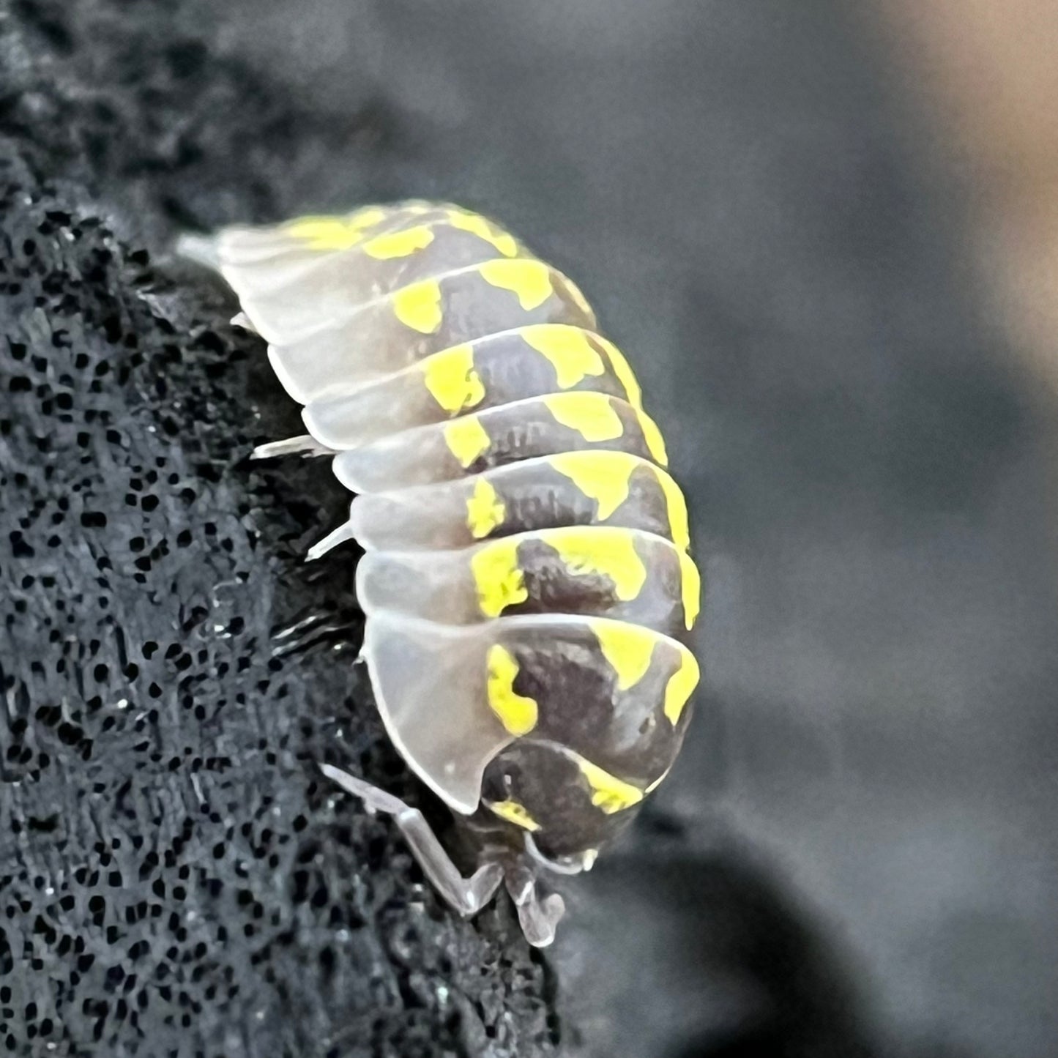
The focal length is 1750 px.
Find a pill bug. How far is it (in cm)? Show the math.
Position in the image: (485, 529)
Edges: (380, 206), (591, 862)
Span in the image = √((591 − 380)² + (862 − 206)²) = 689 px
Actual span ≈ 1.3 cm
Distance = focal length × actual span ÷ span in the image = 1750 × 1.3 ÷ 689 = 3.3 cm
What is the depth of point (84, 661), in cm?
3.0
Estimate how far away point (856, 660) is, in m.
0.04
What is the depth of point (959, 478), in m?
0.04
